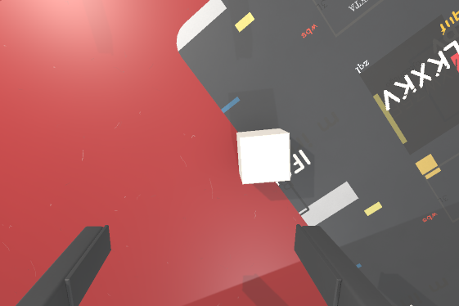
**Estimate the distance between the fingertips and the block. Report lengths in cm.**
7.7

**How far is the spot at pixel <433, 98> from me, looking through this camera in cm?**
18.5

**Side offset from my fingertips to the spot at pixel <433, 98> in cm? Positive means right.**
+15.3

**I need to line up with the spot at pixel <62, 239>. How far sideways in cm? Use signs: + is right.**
-11.5

